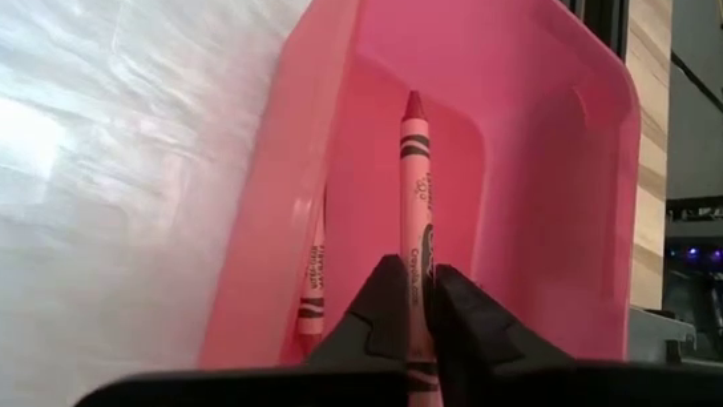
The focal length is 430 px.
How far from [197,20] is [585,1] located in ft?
0.789

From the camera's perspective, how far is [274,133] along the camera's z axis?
0.127 m

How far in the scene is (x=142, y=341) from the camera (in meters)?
0.116

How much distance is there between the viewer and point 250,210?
0.412ft

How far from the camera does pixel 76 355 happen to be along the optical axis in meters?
0.108

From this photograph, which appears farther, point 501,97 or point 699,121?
point 699,121

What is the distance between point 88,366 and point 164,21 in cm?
9.5

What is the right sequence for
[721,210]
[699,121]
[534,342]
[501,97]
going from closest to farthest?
[534,342]
[501,97]
[721,210]
[699,121]

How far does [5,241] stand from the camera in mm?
102

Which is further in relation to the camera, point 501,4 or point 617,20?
point 617,20

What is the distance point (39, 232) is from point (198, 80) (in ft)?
0.188

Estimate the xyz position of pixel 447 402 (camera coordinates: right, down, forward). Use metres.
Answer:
(0.017, 0.040, 0.086)

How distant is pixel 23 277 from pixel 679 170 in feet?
7.820

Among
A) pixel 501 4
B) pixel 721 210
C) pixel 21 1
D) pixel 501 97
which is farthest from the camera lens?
pixel 721 210

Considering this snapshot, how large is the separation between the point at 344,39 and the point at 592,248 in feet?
0.403

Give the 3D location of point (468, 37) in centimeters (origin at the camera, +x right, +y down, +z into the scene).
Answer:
(3.9, -6.1, 15.6)

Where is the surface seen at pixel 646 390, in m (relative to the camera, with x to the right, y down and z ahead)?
(0.024, 0.016, 0.035)

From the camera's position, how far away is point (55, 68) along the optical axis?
111 mm

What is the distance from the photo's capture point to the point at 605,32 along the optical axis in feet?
0.880

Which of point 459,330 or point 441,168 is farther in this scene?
point 441,168

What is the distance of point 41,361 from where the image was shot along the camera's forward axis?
104 millimetres

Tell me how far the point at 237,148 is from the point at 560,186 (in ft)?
0.422

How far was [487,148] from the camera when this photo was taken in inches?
8.00
